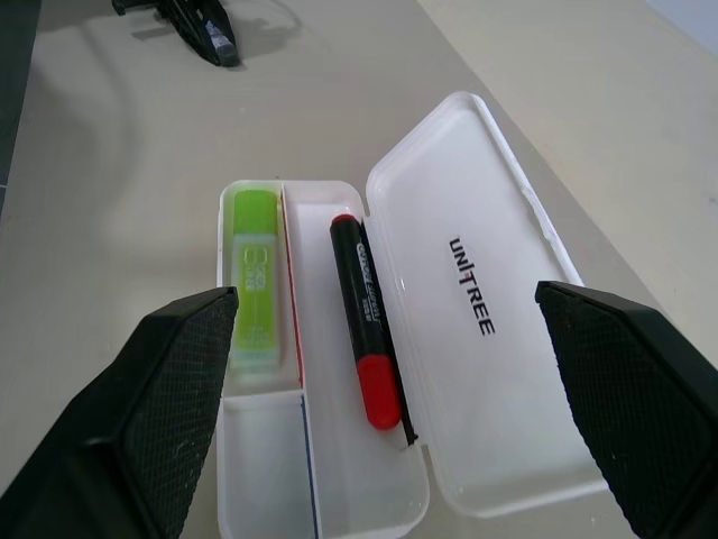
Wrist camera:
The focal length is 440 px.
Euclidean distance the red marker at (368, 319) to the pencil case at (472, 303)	6 centimeters
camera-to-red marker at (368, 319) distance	24 centimeters
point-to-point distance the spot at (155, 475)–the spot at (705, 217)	44 centimeters
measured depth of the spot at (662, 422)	6 centimeters
